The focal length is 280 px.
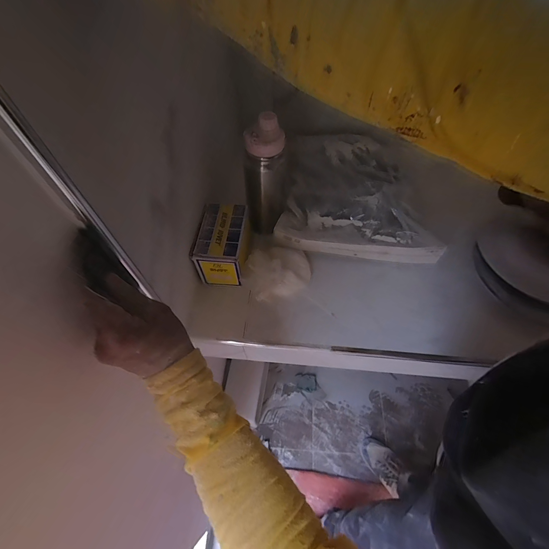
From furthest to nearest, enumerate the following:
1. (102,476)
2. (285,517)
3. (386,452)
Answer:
(386,452) > (102,476) > (285,517)

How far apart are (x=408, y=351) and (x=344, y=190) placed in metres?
0.347

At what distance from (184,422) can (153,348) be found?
0.083 m

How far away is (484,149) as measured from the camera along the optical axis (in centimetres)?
17.5

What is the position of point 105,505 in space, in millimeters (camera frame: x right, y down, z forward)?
(-280, 382, 465)

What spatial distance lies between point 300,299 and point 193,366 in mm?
293

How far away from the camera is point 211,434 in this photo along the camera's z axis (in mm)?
273

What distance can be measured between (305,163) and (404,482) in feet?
3.773

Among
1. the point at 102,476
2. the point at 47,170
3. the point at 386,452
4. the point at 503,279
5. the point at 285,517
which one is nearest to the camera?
the point at 47,170

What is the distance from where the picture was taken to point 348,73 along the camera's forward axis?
18.7 centimetres

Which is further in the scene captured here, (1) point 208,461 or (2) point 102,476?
(2) point 102,476

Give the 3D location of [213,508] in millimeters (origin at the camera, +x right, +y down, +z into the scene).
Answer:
(-56, 216, 260)

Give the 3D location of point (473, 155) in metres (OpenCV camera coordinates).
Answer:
(0.128, -0.077, 0.182)

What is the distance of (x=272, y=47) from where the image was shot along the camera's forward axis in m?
0.194

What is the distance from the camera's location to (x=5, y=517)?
0.388 metres

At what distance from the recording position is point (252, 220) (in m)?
0.605

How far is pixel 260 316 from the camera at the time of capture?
51.8 centimetres

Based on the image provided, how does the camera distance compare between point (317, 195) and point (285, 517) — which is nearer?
point (285, 517)

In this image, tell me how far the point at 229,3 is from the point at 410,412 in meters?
1.521

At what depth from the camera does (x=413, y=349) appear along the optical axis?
51.0 centimetres

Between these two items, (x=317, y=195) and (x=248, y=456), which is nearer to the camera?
(x=248, y=456)

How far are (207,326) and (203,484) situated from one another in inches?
10.50

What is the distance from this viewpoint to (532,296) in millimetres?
537
